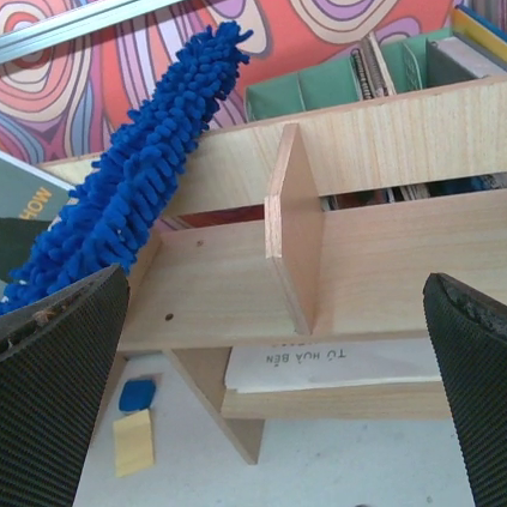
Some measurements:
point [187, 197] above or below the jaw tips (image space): above
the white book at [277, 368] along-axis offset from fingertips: 116 millimetres
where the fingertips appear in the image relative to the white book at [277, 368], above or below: above
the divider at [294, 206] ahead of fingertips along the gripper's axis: 158 millimetres
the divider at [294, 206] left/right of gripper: right
